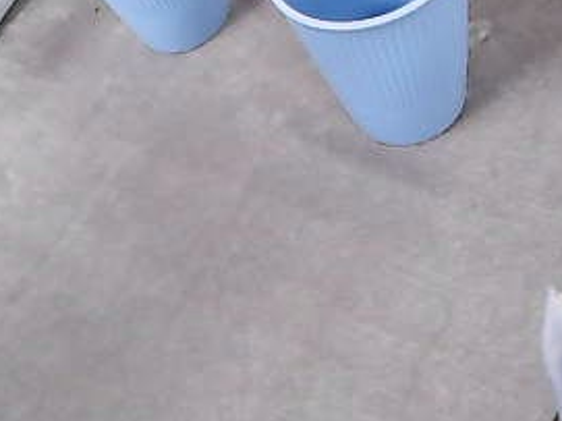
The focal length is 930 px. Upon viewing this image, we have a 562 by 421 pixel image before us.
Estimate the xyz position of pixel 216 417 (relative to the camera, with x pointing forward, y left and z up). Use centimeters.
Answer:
(40.5, 2.8, -8.8)

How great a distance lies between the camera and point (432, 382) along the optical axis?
1.265ft

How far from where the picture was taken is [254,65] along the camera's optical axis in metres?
0.491

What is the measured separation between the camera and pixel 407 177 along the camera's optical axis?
0.433m

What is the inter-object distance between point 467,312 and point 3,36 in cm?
33.3

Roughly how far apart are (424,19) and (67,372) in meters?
0.229

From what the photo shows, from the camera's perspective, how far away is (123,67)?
0.519 metres

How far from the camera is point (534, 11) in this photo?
17.92 inches

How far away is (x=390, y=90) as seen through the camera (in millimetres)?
391

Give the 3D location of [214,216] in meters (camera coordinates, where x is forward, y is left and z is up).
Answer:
(0.454, 0.032, -0.003)

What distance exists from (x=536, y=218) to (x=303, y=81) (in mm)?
139

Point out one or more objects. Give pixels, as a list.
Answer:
- cups [374,3]

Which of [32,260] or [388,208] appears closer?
[388,208]

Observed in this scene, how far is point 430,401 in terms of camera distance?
1.253ft

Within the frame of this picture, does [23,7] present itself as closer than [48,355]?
No

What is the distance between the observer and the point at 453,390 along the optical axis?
1.252 ft

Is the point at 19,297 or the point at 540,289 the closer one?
the point at 540,289

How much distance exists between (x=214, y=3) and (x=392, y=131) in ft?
0.431
